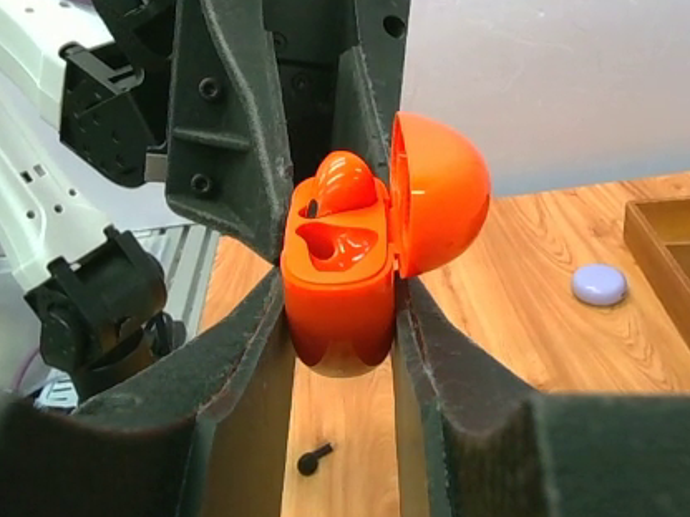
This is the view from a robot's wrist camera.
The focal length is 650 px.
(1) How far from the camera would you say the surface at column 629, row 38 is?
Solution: 71.8 cm
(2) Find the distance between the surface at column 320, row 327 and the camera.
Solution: 11.5 cm
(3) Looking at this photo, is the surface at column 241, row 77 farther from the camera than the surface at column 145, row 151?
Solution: no
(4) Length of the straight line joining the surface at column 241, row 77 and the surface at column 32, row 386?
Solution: 52.2 cm
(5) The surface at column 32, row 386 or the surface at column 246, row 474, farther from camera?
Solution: the surface at column 32, row 386
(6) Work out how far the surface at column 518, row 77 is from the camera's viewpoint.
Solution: 73.6 cm
